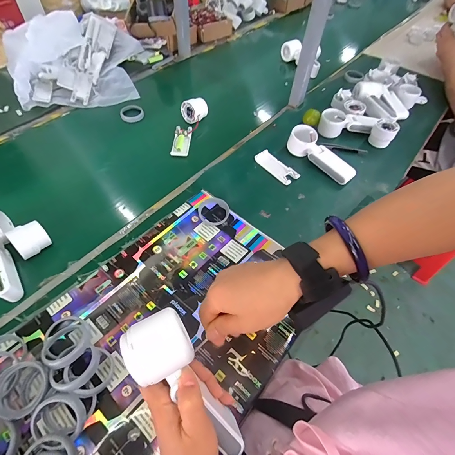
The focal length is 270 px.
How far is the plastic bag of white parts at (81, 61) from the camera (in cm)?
76.0
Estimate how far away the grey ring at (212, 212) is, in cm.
53.2
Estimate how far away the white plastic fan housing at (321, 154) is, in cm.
60.0
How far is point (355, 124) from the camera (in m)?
0.643
